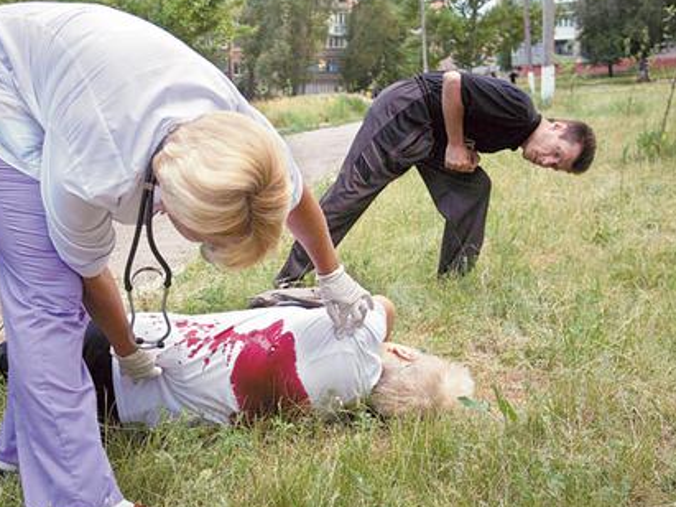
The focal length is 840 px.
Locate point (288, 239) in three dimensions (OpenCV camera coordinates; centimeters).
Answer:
(-32, -9, 540)

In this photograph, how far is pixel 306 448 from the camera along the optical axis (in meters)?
2.37

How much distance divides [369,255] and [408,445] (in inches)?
97.2

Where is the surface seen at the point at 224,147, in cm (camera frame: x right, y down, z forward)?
(-23, -22, 171)

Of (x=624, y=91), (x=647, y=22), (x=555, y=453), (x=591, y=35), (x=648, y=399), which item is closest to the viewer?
(x=555, y=453)

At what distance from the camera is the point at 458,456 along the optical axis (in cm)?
231

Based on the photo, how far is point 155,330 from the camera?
272cm

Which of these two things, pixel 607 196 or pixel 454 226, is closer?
pixel 454 226

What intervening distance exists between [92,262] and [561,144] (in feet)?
9.20

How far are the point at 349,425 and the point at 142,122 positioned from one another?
4.17 ft

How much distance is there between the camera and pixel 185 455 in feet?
7.65

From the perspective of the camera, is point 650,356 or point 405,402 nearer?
point 405,402

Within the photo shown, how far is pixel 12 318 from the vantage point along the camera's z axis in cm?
201

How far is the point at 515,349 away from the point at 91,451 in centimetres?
191

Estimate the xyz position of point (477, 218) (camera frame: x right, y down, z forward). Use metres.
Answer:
(0.72, -0.18, 4.47)

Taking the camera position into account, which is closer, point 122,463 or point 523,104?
point 122,463

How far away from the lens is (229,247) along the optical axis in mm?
1823

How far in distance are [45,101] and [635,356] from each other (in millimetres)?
2250

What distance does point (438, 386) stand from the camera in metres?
2.67

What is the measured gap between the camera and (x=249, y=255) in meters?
1.86

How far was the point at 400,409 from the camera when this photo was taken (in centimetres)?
262

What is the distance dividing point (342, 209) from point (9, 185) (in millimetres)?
2273

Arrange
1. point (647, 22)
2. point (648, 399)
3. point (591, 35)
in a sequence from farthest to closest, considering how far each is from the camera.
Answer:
1. point (591, 35)
2. point (647, 22)
3. point (648, 399)
